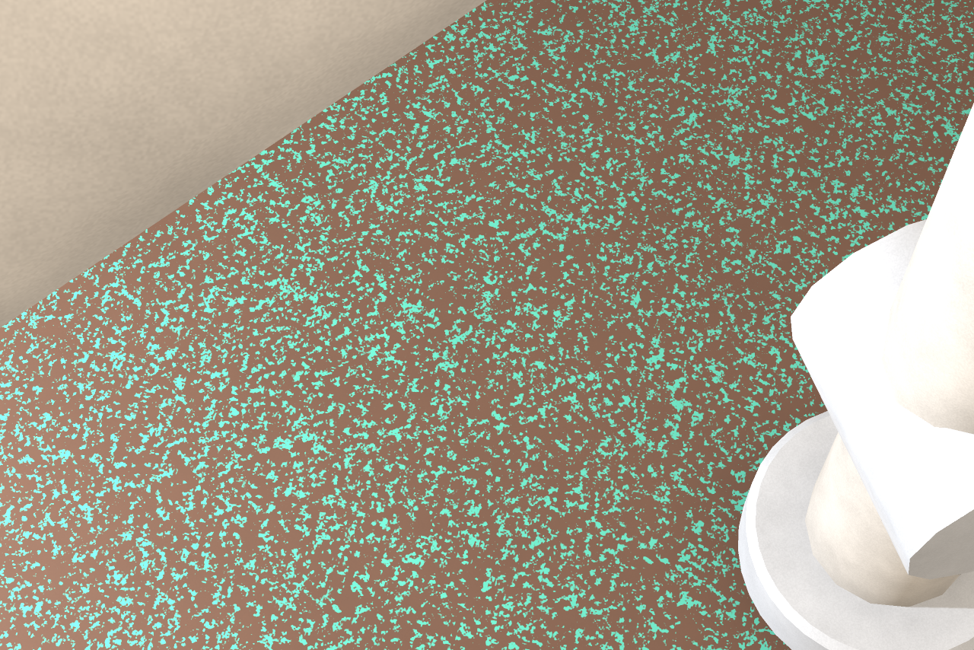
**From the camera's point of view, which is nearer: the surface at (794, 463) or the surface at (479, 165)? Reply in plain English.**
The surface at (794, 463) is nearer the lens.

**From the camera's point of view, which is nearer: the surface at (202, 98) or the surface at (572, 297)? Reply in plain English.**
The surface at (202, 98) is nearer the lens.

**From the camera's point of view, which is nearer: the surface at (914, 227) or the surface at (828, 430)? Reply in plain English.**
The surface at (914, 227) is nearer the lens.

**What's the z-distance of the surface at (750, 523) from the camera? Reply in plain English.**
Depth: 77.5 cm.

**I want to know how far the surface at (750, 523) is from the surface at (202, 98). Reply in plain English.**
Estimated: 58.1 cm.

